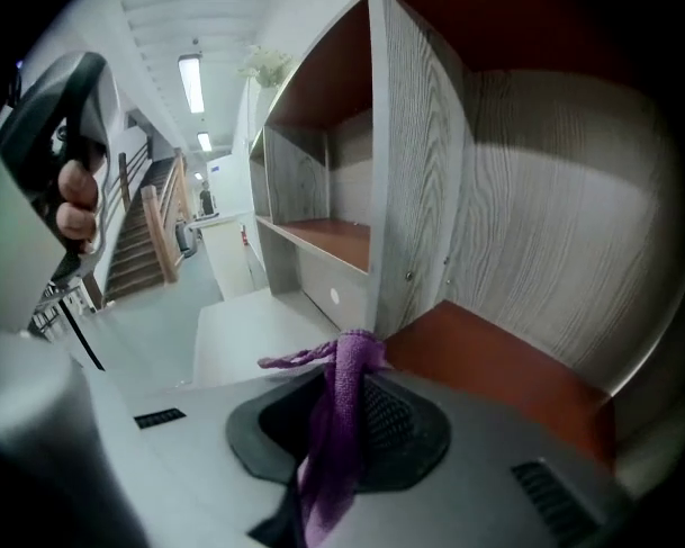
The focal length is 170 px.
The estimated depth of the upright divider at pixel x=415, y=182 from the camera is 9.2 centimetres.
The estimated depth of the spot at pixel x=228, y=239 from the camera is 107.3 centimetres.
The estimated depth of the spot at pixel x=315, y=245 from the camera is 18.1 centimetres.
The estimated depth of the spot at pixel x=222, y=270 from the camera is 111.7 centimetres.
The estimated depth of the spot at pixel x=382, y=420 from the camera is 6.9 centimetres.
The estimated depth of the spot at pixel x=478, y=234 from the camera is 15.1 centimetres.
